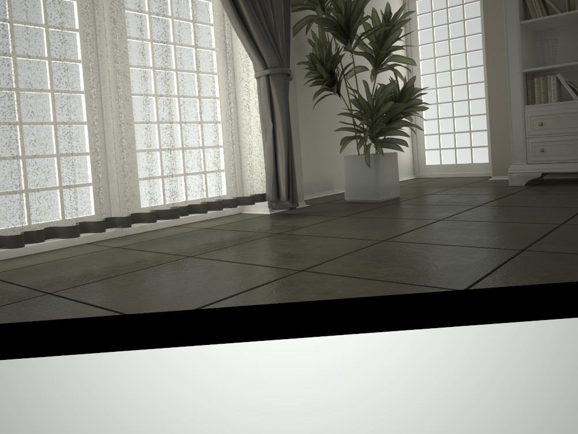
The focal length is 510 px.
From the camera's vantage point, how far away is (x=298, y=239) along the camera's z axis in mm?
2476

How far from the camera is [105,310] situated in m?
1.53

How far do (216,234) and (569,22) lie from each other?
3.47m

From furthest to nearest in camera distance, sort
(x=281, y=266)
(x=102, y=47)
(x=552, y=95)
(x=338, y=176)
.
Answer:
(x=338, y=176) → (x=552, y=95) → (x=102, y=47) → (x=281, y=266)

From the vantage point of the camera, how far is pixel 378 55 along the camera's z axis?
393 centimetres

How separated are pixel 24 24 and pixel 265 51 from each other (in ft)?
4.45

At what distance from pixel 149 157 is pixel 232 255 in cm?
83

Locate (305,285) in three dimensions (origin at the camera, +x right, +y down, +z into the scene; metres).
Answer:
(0.05, 0.22, 1.65)

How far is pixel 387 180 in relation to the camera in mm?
3852

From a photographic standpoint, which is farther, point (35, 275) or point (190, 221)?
point (190, 221)

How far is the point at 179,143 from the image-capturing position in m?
2.87

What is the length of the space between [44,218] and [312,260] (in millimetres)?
1281

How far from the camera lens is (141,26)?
2597 mm

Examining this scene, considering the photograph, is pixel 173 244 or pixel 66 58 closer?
pixel 66 58

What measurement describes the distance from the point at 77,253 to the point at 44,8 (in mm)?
1160

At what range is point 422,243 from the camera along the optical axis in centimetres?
216

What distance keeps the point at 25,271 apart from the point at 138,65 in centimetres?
115

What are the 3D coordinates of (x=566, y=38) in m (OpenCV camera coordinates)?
(2.37, -1.52, 4.26)

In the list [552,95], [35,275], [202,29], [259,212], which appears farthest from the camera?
[552,95]

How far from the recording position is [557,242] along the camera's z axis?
6.56 feet

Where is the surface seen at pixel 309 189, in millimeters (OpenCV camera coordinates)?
(174, -237, 4392)

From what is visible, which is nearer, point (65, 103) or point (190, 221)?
point (65, 103)

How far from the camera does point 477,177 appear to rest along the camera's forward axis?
5.39 m
